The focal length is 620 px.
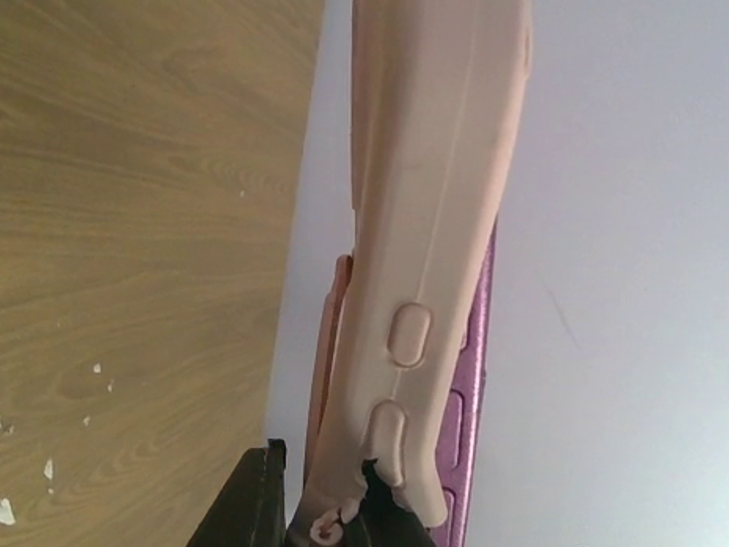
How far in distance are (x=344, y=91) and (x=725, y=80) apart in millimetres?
397

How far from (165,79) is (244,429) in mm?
392

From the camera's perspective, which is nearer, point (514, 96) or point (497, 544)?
point (514, 96)

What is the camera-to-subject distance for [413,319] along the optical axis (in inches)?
2.62

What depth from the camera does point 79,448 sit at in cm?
35.2

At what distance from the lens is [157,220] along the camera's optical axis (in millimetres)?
400

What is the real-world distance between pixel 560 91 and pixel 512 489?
45.0 cm

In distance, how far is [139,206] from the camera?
0.37 m

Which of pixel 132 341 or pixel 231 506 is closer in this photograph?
pixel 231 506

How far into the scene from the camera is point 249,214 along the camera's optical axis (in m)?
0.56

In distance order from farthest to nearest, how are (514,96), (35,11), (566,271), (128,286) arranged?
(566,271), (128,286), (35,11), (514,96)

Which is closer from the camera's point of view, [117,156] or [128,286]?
[117,156]

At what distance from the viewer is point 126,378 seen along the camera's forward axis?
392mm

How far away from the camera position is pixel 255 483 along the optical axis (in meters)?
0.08

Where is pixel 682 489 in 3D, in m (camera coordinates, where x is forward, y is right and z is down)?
(0.692, 0.340, 0.232)

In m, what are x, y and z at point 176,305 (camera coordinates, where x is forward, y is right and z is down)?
(0.446, -0.139, 0.024)

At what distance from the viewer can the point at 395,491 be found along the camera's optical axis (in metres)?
0.07

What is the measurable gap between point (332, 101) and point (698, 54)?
1.272ft

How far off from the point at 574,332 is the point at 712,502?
0.23m

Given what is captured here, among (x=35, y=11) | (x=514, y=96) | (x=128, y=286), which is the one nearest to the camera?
(x=514, y=96)

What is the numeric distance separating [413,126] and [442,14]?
0.01 meters

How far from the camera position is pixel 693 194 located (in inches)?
26.53

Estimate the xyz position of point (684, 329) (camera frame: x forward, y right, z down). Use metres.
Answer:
(0.683, 0.338, 0.059)
